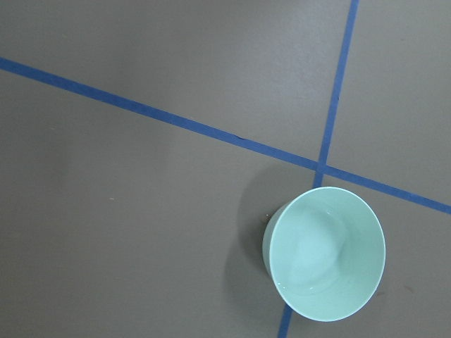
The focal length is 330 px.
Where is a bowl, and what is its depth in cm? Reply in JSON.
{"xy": [325, 242], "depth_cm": 33.9}
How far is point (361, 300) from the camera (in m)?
0.301
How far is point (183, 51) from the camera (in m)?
0.323
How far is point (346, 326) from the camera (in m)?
0.343
